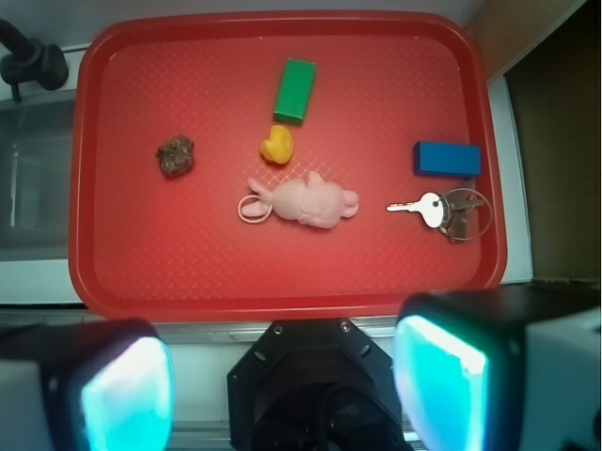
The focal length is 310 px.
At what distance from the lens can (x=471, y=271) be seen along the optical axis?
296 millimetres

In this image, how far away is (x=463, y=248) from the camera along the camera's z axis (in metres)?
0.298

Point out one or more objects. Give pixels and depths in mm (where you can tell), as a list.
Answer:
- green block (294, 89): 305 mm
- ring (443, 210)
- yellow toy duck (276, 147): 292 mm
- blue block (449, 160): 293 mm
- pink plush bunny (307, 199): 281 mm
- red tray (236, 281): 294 mm

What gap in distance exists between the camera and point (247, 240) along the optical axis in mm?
298

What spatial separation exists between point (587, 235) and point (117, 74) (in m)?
0.478

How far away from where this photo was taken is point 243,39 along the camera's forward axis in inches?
12.68

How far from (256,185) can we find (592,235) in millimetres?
302

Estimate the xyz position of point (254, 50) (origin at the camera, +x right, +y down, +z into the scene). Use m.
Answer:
(-0.033, -0.190, 0.321)

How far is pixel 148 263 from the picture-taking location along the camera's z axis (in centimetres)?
29.4

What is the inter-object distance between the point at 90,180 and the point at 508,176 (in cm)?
42.3

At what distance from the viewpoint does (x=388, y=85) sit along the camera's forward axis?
31.7 cm

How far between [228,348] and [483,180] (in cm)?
29.3

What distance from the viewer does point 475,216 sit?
0.971 ft

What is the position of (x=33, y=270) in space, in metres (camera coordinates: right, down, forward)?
(-0.259, 0.041, 0.300)

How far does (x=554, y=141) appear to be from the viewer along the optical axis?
0.907 ft
